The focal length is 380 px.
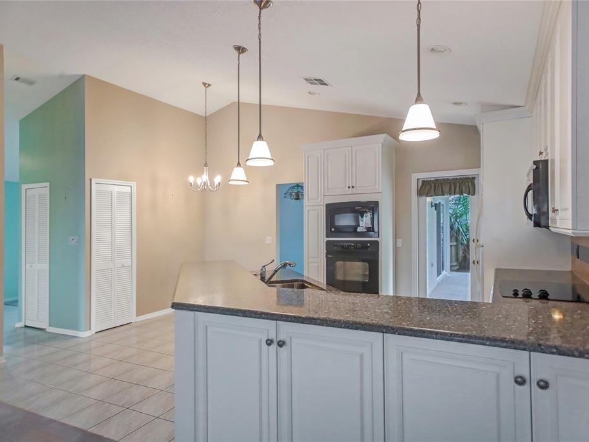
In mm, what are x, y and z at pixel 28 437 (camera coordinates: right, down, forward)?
(-1700, 1387, 2432)

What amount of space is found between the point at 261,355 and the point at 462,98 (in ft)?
9.31

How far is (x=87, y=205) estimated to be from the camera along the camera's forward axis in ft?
15.3

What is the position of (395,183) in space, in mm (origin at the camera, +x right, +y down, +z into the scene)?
(1293, -482, 4808)

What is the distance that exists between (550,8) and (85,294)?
512 centimetres

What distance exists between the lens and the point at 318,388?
137cm

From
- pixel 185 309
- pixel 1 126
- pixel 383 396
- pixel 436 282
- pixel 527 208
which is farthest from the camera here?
pixel 436 282

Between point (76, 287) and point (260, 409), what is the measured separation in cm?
416

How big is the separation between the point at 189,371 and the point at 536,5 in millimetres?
2251

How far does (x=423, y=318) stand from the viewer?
1.32 m

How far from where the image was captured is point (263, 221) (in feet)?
19.5

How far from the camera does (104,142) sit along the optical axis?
16.0ft

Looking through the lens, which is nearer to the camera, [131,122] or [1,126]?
[1,126]

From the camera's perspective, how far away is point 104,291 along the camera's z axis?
4868mm

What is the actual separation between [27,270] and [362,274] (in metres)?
4.56

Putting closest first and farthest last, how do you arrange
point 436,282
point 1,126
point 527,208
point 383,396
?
point 383,396 → point 527,208 → point 1,126 → point 436,282

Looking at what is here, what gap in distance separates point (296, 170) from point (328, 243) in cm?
153

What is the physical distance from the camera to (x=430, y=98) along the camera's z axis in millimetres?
3398

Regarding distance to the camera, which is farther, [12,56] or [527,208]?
[12,56]

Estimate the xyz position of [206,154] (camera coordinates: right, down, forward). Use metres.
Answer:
(-1.51, -1.14, 6.51)

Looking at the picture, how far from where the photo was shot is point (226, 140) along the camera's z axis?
631 centimetres

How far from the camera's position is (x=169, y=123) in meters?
5.89
